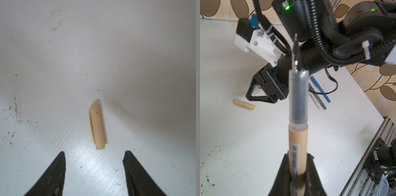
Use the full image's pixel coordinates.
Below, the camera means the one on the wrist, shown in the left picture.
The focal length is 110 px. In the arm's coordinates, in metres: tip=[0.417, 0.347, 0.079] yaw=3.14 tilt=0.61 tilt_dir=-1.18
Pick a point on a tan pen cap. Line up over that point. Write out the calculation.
Tan pen cap: at (96, 125)
Spot straight below the gripper: (104, 137)
Gap right in the image ≈ -0.011 m
Gap up in the image ≈ 0.016 m
Image right, in the arm's axes = (cos(yaw), sin(yaw)) = (cos(3.14), sin(3.14)) = (-1.000, 0.002)
Image up, in the arm's axes = (-sin(yaw), cos(yaw)) = (-0.002, -1.000)
Move = gap right · image right + gap up · image up = -0.011 · (-1.000, 0.002) + 0.016 · (-0.002, -1.000) = (0.011, -0.016) m
Target = tip + move = (0.417, 0.347) + (0.011, -0.016) = (0.428, 0.331) m
Distance to move = √(0.011² + (-0.016)²) = 0.019 m
Lined up before moving (within 0.02 m)? 0.019 < 0.02, so yes
